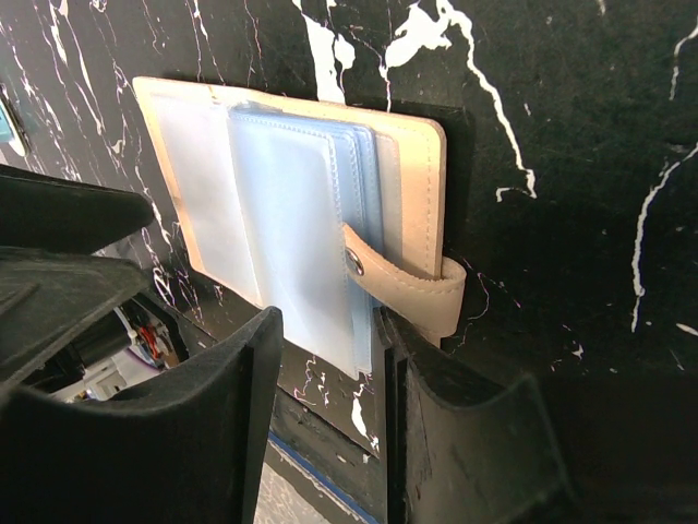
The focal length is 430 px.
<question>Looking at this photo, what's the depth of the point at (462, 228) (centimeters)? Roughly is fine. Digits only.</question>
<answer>12</answer>
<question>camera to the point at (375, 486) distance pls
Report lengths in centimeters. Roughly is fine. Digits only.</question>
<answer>24</answer>
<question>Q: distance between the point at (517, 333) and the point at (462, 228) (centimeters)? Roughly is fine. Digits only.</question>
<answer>3</answer>
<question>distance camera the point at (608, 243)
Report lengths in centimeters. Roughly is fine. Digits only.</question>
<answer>9</answer>
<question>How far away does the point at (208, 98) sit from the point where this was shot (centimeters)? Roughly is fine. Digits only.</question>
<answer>16</answer>
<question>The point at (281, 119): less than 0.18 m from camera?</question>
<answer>yes</answer>
